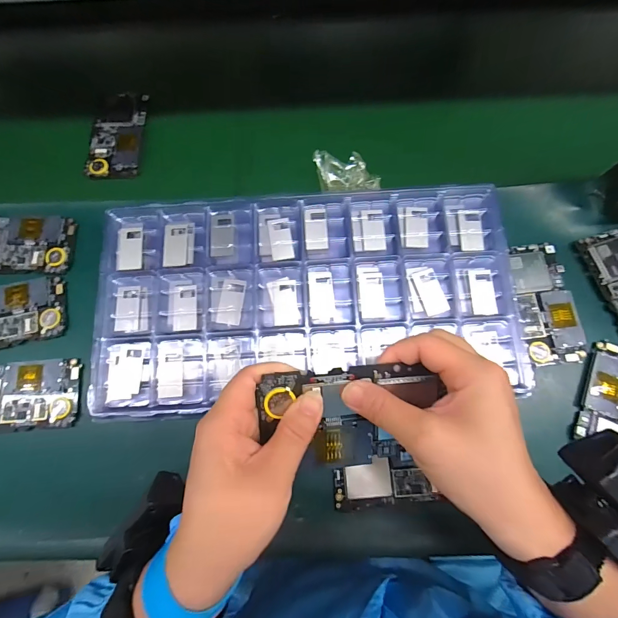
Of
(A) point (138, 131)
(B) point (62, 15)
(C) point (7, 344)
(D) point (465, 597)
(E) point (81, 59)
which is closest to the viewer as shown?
(D) point (465, 597)

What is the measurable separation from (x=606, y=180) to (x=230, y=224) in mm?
389

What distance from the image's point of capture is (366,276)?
330 mm

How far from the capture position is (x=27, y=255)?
0.380 metres

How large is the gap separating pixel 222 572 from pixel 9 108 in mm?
1000

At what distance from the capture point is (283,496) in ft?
0.604

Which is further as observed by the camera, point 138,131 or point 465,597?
point 138,131

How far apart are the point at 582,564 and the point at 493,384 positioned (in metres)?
0.092

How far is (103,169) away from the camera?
16.52 inches

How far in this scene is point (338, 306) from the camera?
1.069 feet

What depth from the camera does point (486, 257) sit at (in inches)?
13.24

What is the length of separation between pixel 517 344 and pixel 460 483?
18.1 centimetres

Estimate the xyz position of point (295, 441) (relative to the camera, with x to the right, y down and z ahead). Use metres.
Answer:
(-0.008, 0.075, 0.197)

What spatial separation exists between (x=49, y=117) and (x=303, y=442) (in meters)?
1.028

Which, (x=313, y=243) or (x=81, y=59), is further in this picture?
(x=81, y=59)

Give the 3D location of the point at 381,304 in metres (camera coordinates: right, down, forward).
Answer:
(0.068, -0.005, 0.326)

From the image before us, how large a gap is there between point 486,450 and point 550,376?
22.6 centimetres

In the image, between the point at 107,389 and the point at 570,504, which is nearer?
the point at 570,504

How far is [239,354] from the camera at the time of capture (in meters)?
0.317

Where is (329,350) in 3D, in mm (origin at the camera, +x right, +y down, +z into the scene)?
(19, 39, 322)

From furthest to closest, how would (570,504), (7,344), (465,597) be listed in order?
(7,344), (465,597), (570,504)

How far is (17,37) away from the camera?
0.684 meters

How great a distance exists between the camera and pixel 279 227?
34.6 cm
